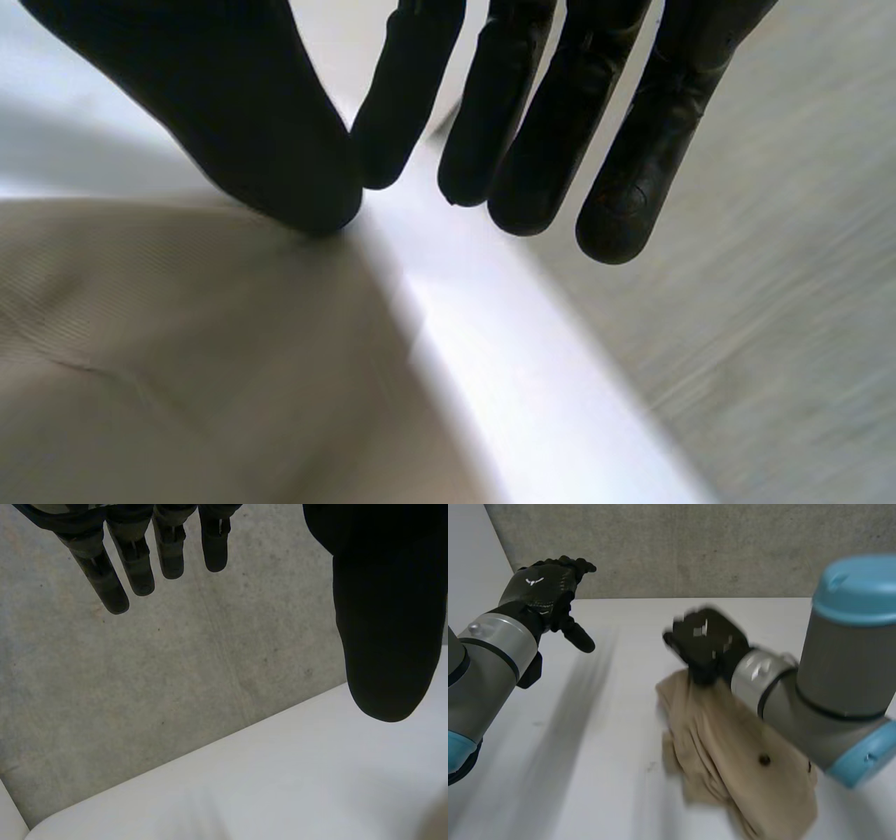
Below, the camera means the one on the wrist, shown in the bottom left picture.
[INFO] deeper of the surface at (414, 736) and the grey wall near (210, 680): The grey wall near (210, 680).
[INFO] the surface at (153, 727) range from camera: 0.67 metres.
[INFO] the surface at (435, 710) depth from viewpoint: 0.51 metres.
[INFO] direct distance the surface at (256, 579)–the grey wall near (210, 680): 0.28 metres.
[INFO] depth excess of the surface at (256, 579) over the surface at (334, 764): 0.23 metres.
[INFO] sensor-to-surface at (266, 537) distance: 0.70 metres.
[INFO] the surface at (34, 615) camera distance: 0.58 metres.
